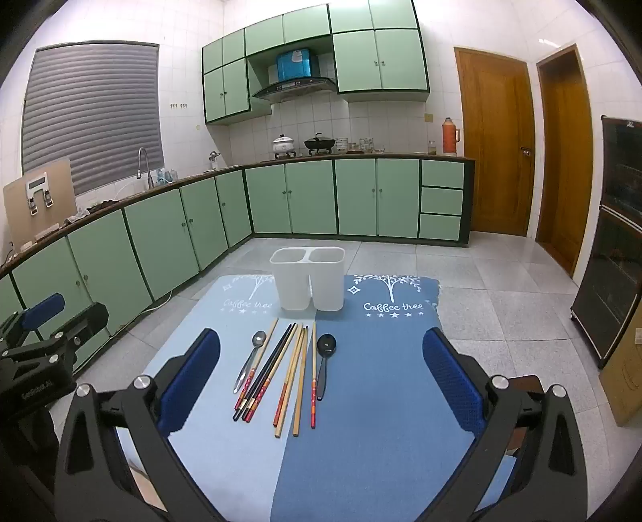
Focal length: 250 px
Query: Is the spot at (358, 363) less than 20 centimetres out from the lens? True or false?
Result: False.
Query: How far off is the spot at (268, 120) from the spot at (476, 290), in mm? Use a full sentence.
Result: distance from the spot at (476, 290) to the spot at (268, 120) is roughly 2690 millimetres
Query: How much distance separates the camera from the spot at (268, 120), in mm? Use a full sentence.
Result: The camera sees the spot at (268, 120) at a depth of 2479 millimetres.
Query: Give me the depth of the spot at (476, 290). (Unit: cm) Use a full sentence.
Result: Relative to the camera, the spot at (476, 290) sits at a depth of 137.8 centimetres.
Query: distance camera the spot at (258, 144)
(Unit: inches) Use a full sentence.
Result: Looking through the camera, the spot at (258, 144) is about 104.4 inches away.
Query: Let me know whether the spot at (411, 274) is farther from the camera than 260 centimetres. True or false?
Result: False.
